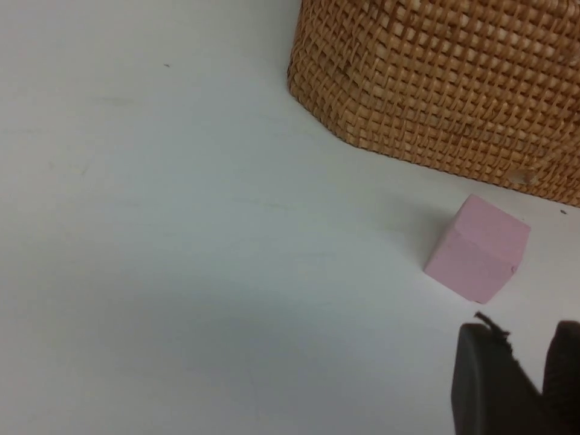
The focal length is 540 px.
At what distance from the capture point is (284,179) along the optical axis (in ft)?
0.960

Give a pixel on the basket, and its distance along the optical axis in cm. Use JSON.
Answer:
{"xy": [494, 91], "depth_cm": 29.7}

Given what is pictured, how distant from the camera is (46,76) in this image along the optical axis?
0.963 feet

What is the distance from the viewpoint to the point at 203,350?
0.211m

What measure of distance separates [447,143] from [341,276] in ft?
0.395

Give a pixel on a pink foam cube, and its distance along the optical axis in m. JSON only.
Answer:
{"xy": [480, 248], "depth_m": 0.246}

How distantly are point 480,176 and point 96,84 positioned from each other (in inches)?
9.16

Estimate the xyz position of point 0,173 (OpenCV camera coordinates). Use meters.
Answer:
(-0.125, -0.019, 0.242)

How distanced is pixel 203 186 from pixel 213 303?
0.069 metres

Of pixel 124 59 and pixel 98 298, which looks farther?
pixel 124 59

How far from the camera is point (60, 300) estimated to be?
209 mm

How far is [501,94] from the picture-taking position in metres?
0.298

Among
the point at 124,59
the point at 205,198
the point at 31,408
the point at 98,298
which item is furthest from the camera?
the point at 124,59

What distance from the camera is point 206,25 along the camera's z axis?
0.375m

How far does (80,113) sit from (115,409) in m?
0.158

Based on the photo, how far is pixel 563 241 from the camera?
32.9cm

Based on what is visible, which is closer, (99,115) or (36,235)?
(36,235)

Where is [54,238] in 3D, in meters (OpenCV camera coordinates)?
(-0.096, 0.009, 0.227)

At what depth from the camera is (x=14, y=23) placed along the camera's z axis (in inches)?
12.44
